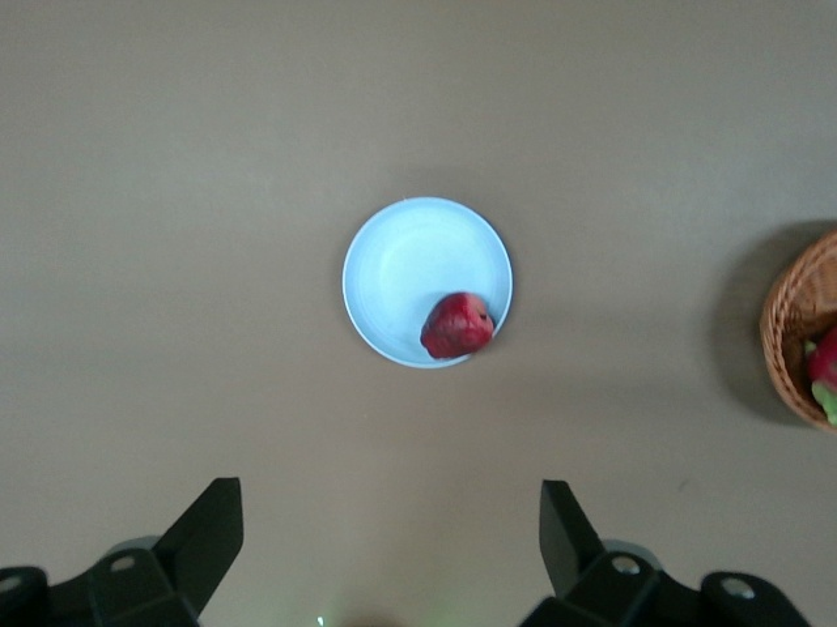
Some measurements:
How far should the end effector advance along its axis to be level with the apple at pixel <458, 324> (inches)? ~15.6 in
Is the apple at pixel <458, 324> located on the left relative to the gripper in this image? no
